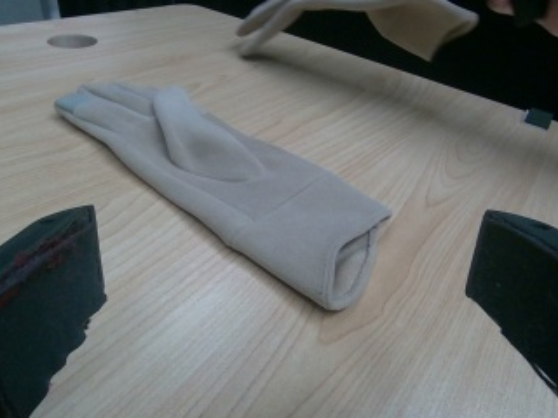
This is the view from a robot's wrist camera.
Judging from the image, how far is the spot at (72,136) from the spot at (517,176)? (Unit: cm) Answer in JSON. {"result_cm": 31.4}
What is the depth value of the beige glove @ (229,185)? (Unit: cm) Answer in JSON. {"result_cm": 22.1}
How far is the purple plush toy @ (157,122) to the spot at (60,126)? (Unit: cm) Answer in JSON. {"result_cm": null}
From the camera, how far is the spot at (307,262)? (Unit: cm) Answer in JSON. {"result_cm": 17.8}
